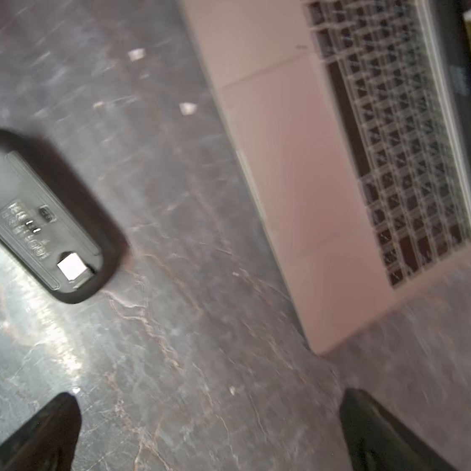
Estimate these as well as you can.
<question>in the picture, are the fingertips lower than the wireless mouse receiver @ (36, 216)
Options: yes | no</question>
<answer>yes</answer>
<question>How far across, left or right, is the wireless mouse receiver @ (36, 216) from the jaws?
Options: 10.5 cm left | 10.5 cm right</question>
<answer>10.5 cm left</answer>
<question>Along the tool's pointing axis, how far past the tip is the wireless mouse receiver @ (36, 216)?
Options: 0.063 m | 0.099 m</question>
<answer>0.099 m</answer>
